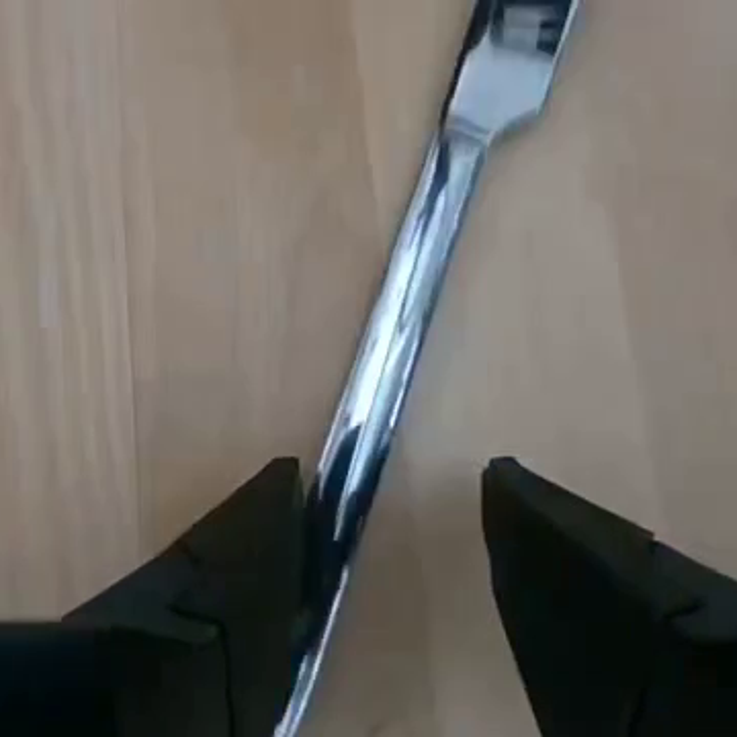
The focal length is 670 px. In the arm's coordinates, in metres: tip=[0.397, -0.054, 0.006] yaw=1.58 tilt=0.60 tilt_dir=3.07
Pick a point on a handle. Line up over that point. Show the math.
Handle: pixel (365, 410)
Where the gripper would land: (383, 489)
Error right in the picture ≈ -0.004 m
Error up in the picture ≈ 0.014 m
Picture right, in the arm's axes = (cos(yaw), sin(yaw)) = (cos(1.58), sin(1.58)) = (-0.009, 1.000)
Picture up, in the arm's axes = (-sin(yaw), cos(yaw)) = (-1.000, -0.009)
Move = error right × picture right + error up × picture up = -0.004 × (-0.009, 1.000) + 0.014 × (-1.000, -0.009) = (-0.014, -0.004) m
Target = tip + move = (0.397, -0.054) + (-0.014, -0.004) = (0.383, -0.058) m
Length of the move = √((-0.014)² + (-0.004)²) = 0.015 m
Lined up before moving (within 0.02 m)? 0.015 < 0.02, so yes
